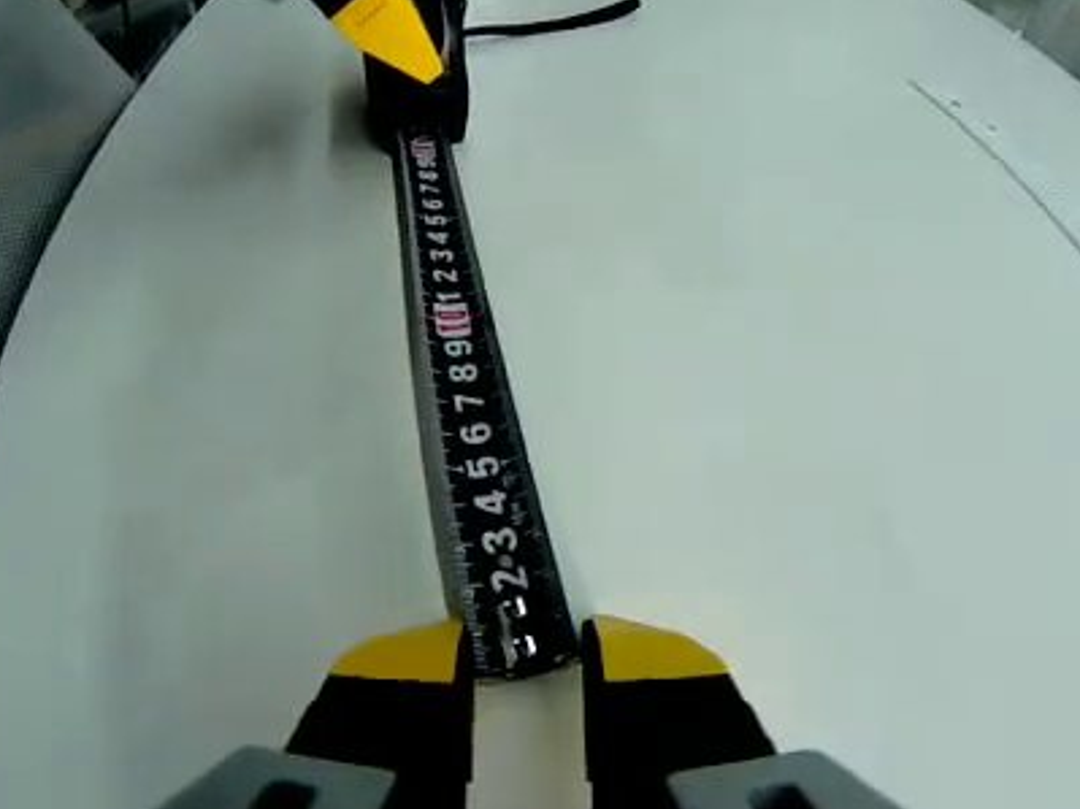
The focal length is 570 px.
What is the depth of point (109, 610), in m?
0.120
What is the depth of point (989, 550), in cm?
13.2
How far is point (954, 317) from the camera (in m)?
0.191
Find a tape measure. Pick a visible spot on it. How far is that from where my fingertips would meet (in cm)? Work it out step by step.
Where the fingertips would meet: at (554, 612), depth ≈ 12.5 cm
Tape measure: at (493, 547), depth ≈ 12.8 cm
Ahead = object depth − fingertip depth = 12.8 − 12.5 = 0.3 cm
Right of the fingertips ≈ -1.4 cm
Down from the fingertips ≈ -1.6 cm
Straight-line distance = √(ahead² + right² + down²) = √(0.3² + (-1.4)² + (-1.6)²) = 2.1 cm
